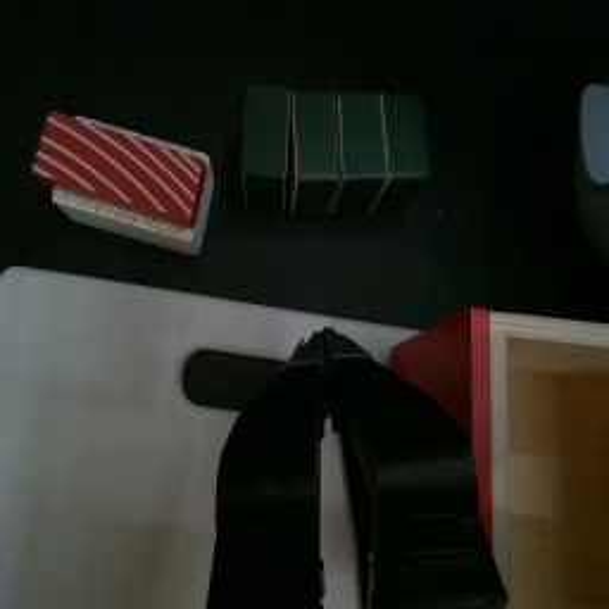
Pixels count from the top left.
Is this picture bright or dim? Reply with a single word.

Dim

How far away from the viewer does pixel (82, 165) sit?

19 cm

How far is the red-striped toy at (127, 179) from where the picture was taken?

19 cm

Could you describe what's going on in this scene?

A black two-fingered gripper reaches in from the bottom, over a white board with a dark slot in it. Beyond the board, on a black surface, sit a red piece with white stripes on a pale block and a dark green block divided by thin lines. A wooden box with a red side is at the lower right, and part of a bluish-grey object shows at the right edge.

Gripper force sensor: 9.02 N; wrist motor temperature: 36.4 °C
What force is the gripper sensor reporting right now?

9.02 N

